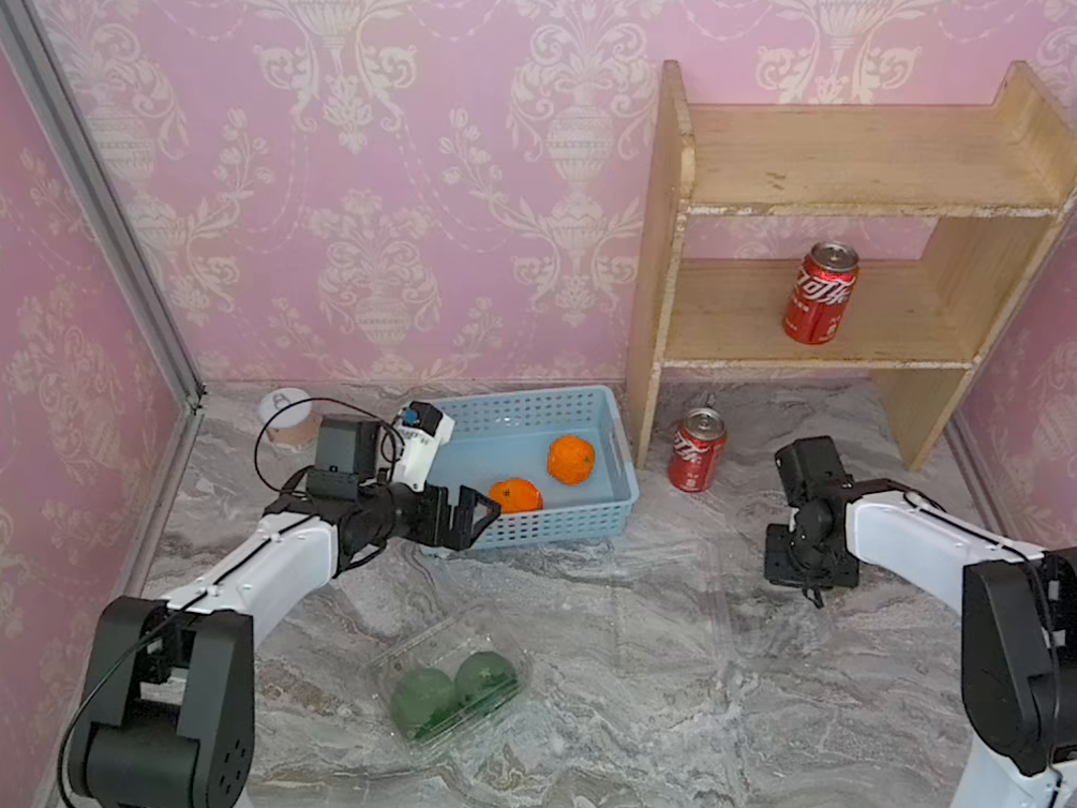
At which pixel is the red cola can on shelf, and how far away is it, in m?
(814, 315), 0.950 m
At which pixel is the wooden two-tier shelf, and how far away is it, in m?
(926, 327), 0.998 m
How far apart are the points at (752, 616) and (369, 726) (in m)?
0.478
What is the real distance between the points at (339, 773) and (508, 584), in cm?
29.7
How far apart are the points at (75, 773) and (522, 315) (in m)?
0.836
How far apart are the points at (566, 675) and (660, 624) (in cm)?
13.5
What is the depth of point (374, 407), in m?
1.208
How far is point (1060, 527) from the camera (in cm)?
103.2
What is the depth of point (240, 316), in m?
1.166
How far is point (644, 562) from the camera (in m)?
1.033
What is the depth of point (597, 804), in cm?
84.3
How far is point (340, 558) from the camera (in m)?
0.691
